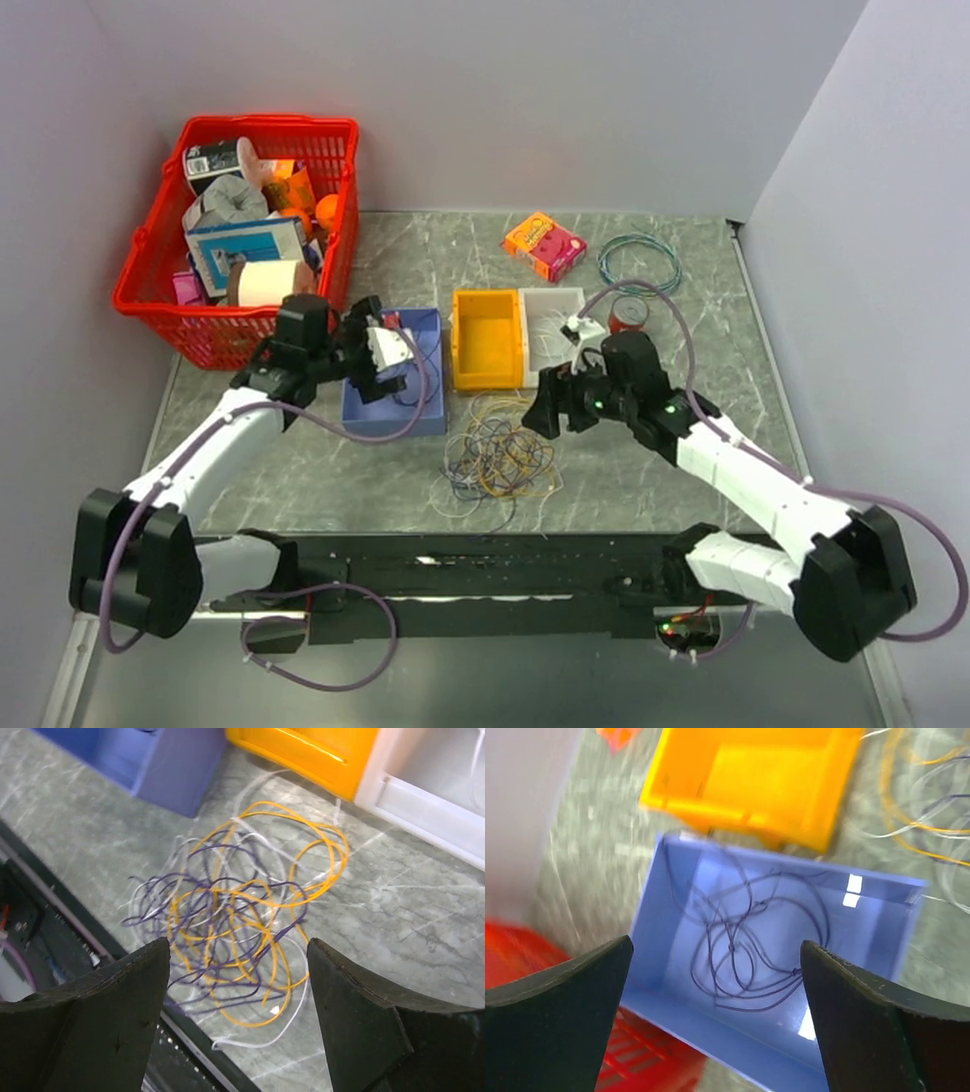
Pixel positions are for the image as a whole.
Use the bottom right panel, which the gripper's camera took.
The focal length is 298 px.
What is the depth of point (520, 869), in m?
0.490
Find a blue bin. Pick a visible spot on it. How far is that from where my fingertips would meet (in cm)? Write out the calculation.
Where the fingertips would meet: at (714, 947), depth: about 14.9 cm
Blue bin: at (865, 933), depth: about 25.3 cm
Forward = object depth - fingertip depth = 25.3 - 14.9 = 10.4 cm
Right of the fingertips: about 12.5 cm
Down from the fingertips: about 0.0 cm
Total distance = sqrt(forward^2 + right^2 + down^2) = sqrt(10.4^2 + 12.5^2 + 0.0^2) = 16.3 cm
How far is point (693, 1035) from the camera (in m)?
0.256
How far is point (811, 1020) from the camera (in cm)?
26.5
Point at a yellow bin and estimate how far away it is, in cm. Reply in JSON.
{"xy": [772, 773], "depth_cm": 31.6}
